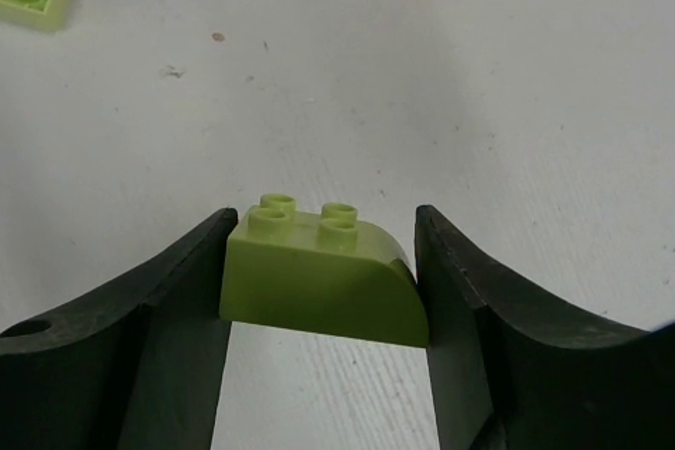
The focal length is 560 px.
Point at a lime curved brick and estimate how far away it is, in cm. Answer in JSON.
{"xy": [319, 285], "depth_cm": 12.4}
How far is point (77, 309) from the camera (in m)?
0.08
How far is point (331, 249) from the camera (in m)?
0.12
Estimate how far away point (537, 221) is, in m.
0.29
